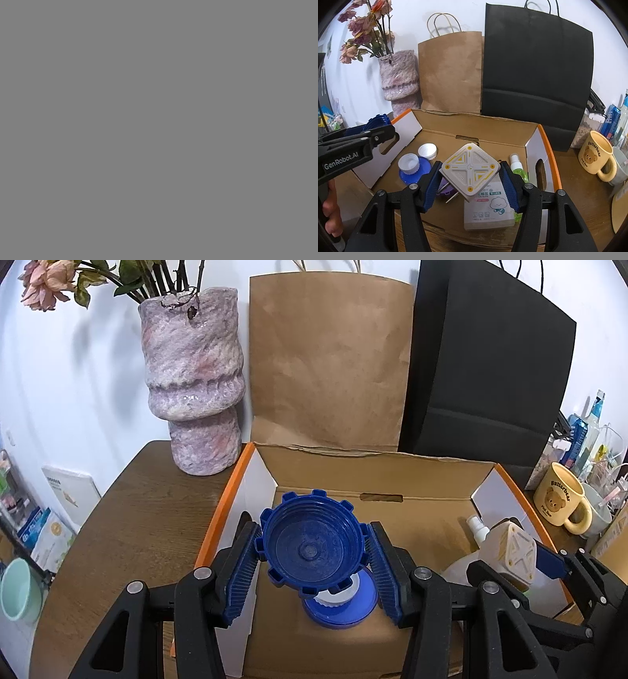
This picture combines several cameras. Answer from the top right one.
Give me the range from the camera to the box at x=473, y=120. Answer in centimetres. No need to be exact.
The depth of the box at x=473, y=120 is 26 cm.
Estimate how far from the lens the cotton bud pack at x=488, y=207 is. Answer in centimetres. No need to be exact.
Measured from the camera, the cotton bud pack at x=488, y=207 is 12 cm away.
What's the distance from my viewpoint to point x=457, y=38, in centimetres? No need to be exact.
The estimated depth of point x=457, y=38 from the camera is 22 cm.
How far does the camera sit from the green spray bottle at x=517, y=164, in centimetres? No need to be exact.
The depth of the green spray bottle at x=517, y=164 is 19 cm.
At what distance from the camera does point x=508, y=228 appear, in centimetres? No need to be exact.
Point x=508, y=228 has a depth from the camera of 12 cm.
